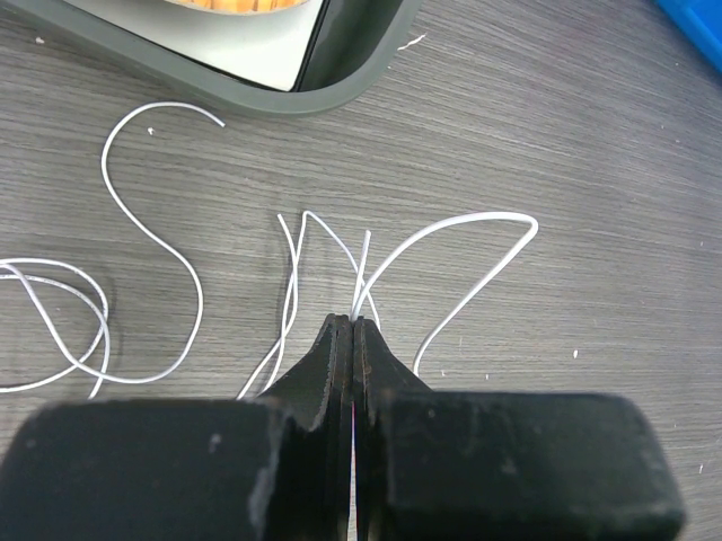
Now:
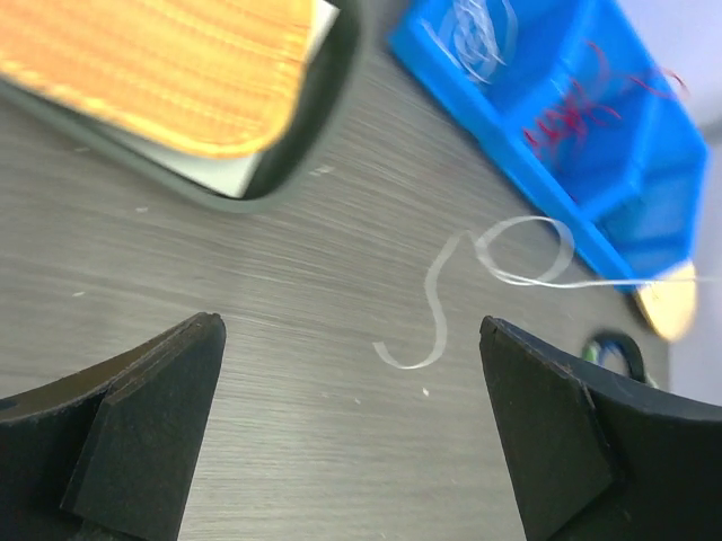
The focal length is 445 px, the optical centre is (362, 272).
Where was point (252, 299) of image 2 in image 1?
[329, 250]
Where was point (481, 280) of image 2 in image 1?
[644, 189]
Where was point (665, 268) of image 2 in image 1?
out of view
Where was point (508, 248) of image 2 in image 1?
[680, 138]
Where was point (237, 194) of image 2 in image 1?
[288, 84]
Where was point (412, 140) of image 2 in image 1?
out of view
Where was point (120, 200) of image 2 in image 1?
[112, 117]
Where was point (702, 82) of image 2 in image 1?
out of view
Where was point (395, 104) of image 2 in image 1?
out of view
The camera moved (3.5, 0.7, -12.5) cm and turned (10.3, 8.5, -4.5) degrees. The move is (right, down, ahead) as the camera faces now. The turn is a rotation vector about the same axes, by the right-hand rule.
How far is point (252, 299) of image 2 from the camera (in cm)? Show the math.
Same point in image 1: (329, 250)
Lens distortion: small
With the camera's turn undone = (329, 250) rotated by (-10.3, -8.5, 4.5) degrees = (260, 326)
Shift in y = 326 - 299 = 27 px
Pixels from centre = 326 - 272 = 54 px
Depth = (focal length * move down - pixels from centre * move ahead) / shift = (445 * 0.7 - 54 * (-12.5)) / 27 = (311.5 - (-675)) / 27 = 986.5 / 27 = 36.5 cm
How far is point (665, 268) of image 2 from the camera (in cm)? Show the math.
Same point in image 1: out of view, so can't triangulate
Estimated depth ~ 56.4 cm
